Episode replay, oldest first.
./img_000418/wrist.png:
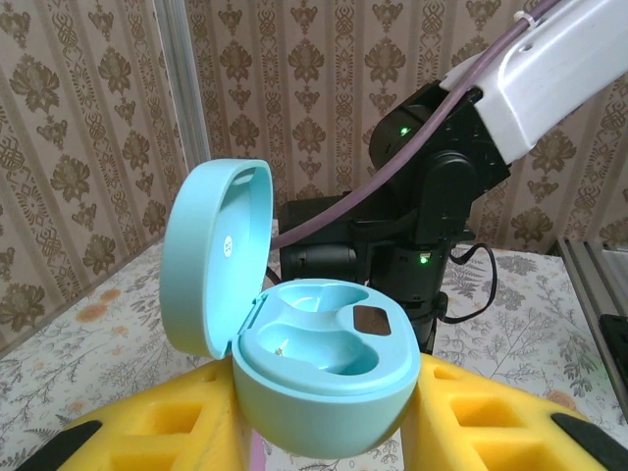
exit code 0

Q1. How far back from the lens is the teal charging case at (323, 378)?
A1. 6.6 cm

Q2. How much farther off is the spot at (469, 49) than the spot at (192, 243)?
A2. 52.7 cm

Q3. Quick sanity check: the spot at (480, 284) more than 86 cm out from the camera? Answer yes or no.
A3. no

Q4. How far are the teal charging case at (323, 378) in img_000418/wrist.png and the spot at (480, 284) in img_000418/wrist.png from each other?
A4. 56.8 cm

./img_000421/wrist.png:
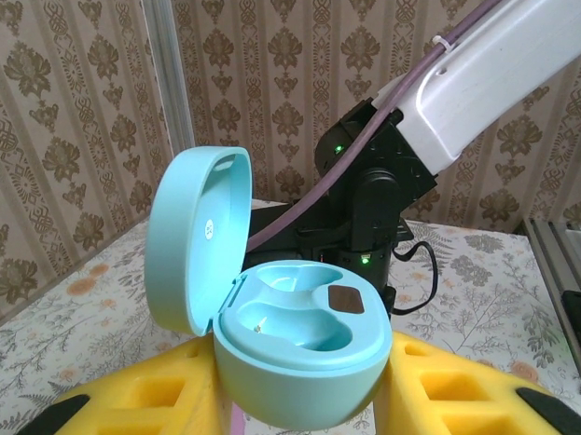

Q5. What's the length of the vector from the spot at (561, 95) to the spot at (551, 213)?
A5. 21.3 cm

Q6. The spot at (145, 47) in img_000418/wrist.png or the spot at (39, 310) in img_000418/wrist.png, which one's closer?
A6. the spot at (39, 310) in img_000418/wrist.png

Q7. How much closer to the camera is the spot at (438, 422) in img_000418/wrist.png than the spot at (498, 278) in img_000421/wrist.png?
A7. 47.1 cm

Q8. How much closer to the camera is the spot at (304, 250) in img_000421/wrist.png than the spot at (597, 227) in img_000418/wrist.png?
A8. 37.6 cm

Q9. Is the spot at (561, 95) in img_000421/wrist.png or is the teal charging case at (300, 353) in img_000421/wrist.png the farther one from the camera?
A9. the spot at (561, 95) in img_000421/wrist.png

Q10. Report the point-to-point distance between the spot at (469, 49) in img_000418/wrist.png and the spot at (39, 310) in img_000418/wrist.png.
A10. 76.0 cm

